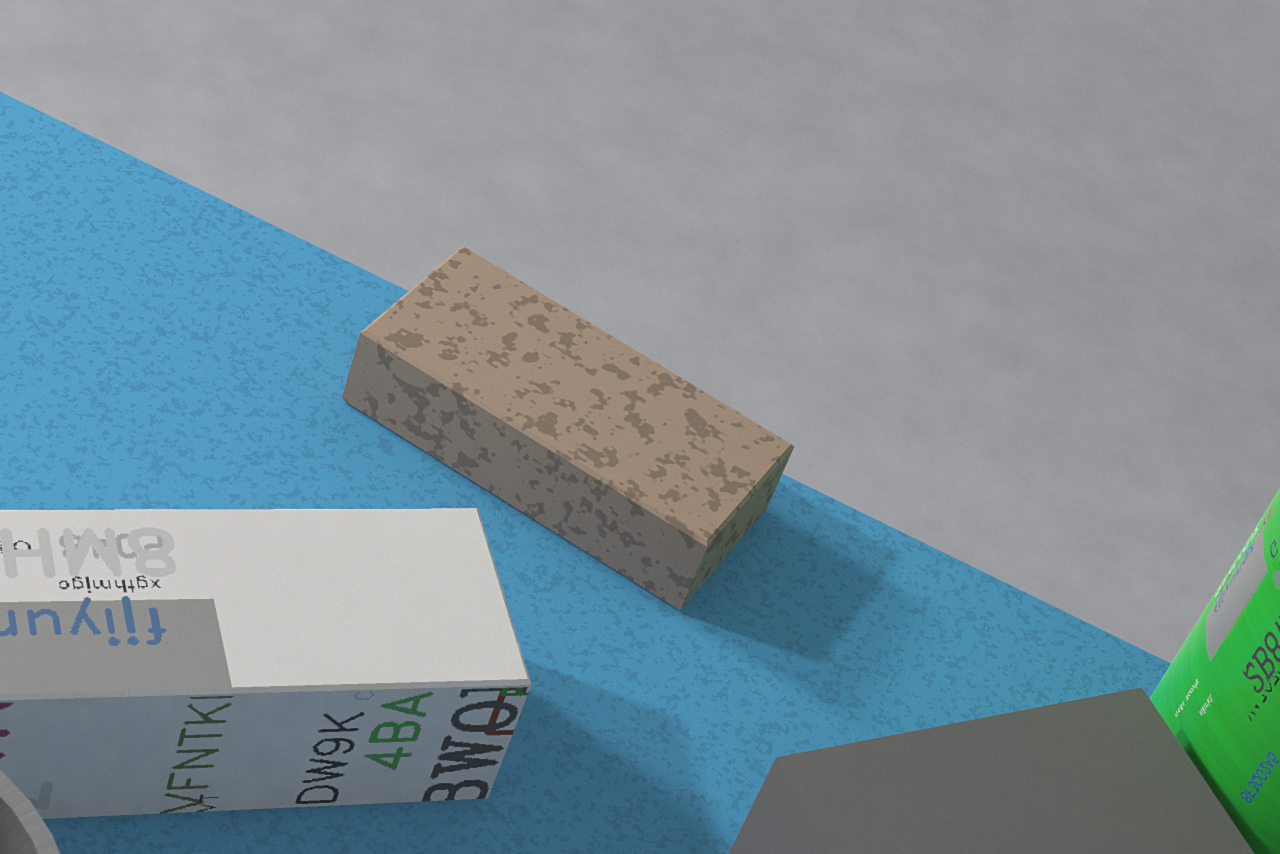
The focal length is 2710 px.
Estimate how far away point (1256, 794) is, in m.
0.507
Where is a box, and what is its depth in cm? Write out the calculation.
Position in the image: (567, 424)
Opposite edges: (387, 310), (745, 533)
Apparent span = √((745 - 387)² + (533 - 310)²) = 422 px
True span ≈ 9.2 cm
Distance from the camera = focal length × true span / apparent span = 2710 × 9.2 / 422 = 59.1 cm
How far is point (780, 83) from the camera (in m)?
2.284
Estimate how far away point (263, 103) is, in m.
2.069
